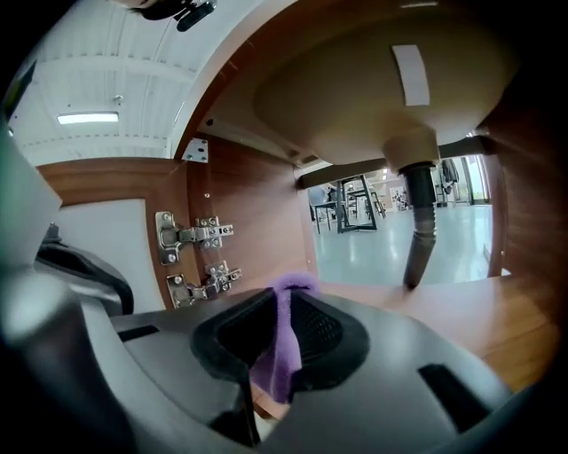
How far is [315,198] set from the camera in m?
1.90

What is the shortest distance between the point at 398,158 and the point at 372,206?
1523mm

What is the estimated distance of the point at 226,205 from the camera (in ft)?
0.72

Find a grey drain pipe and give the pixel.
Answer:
[418, 239]

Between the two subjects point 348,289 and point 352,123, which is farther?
point 348,289

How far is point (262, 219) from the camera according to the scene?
28.1 centimetres

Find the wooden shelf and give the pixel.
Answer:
(444, 310)

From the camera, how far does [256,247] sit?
26.1 cm

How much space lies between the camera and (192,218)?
17.1 centimetres

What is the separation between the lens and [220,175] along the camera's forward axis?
0.21 meters

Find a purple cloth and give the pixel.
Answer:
(283,346)

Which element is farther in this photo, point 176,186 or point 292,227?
point 292,227

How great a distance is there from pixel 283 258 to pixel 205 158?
0.879 feet

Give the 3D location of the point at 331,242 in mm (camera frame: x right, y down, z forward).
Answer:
(479, 189, 1333)

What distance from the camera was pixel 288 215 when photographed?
1.171ft

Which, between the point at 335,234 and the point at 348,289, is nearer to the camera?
the point at 348,289

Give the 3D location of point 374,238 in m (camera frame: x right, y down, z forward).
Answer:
(0.856, 0.140, 1.130)

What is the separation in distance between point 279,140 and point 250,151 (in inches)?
2.66

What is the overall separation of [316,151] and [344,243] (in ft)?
3.85

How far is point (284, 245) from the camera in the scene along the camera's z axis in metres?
0.33
